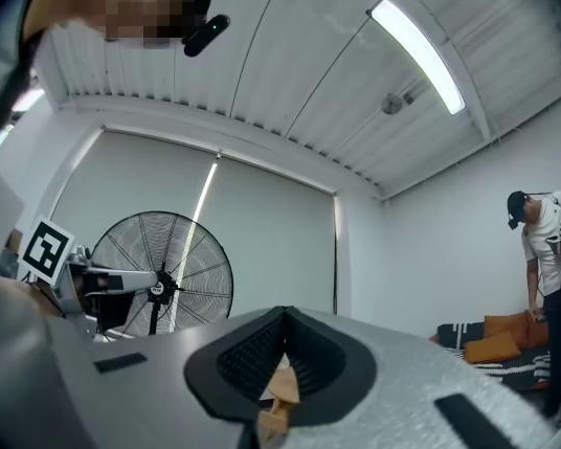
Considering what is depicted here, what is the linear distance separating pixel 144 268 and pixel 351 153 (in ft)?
8.171

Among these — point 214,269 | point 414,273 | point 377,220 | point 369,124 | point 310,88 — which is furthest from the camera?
point 377,220

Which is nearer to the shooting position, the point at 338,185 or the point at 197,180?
the point at 197,180

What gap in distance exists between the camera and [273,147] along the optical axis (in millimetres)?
1855

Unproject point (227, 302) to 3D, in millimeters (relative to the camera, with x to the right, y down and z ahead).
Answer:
(-289, 425, 776)

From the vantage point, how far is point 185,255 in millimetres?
767

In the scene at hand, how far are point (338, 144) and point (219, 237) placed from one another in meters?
1.867

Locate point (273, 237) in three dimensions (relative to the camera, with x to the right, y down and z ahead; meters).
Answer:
(-0.076, 0.140, 1.750)

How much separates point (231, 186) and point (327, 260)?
4.848 feet

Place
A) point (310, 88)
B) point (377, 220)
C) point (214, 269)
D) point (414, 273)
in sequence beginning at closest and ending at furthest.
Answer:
point (214, 269)
point (310, 88)
point (414, 273)
point (377, 220)

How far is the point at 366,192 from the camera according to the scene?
2.374 meters

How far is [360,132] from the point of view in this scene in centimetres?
167.0

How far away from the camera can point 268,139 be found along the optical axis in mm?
1841

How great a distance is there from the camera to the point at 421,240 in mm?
1807

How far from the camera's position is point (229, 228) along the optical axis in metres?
1.577

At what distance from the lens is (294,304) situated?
158.1 centimetres

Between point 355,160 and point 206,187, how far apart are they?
6.714 ft

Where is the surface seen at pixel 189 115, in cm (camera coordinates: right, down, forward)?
(-105.5, -127.6, 149.5)

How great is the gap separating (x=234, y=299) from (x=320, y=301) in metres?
0.999

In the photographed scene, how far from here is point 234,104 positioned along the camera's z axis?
1.515 m

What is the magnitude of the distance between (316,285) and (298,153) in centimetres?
167.9

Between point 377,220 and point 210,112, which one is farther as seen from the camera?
point 377,220
